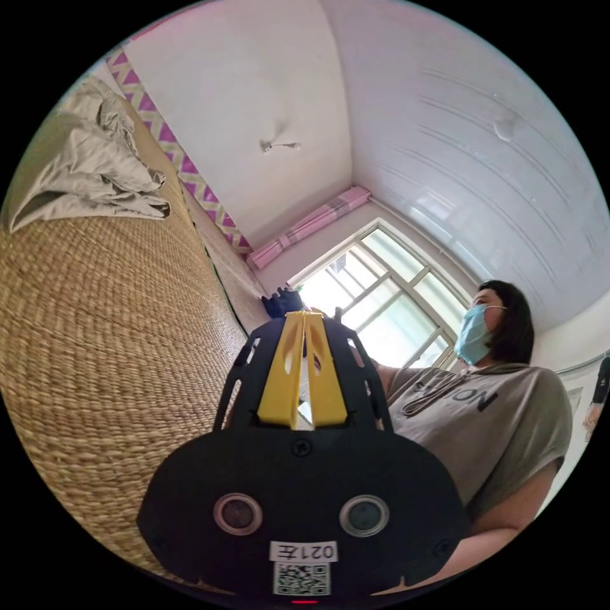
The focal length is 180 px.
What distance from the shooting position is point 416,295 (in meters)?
2.981

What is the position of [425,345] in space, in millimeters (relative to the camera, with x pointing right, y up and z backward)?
(2080, -599, -2703)

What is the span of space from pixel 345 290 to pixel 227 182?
2793 millimetres

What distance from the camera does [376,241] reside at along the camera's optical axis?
3.552 metres

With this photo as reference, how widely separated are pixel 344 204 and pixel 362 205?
55.4 centimetres

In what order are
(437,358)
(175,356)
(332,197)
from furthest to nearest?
(332,197) > (437,358) > (175,356)

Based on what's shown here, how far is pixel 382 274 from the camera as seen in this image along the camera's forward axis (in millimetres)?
3281

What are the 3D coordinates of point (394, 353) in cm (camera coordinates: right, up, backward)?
(152.0, -73.7, -284.5)

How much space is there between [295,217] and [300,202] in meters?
0.362

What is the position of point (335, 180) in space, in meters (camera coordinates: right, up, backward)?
(0.616, 2.853, -3.262)

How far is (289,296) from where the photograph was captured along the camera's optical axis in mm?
1558

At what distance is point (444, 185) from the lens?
6.284 ft

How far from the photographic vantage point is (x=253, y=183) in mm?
2451

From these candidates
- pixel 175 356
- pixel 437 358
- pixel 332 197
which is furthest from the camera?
pixel 332 197

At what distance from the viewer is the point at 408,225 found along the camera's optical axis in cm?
318.7

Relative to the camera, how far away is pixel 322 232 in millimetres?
3524

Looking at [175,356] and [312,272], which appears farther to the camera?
[312,272]

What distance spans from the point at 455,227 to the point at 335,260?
245.5 centimetres

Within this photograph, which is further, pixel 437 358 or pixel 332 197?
pixel 332 197

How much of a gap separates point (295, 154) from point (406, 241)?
2.727 m

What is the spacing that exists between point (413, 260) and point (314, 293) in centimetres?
219.6

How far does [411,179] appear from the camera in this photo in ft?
7.729
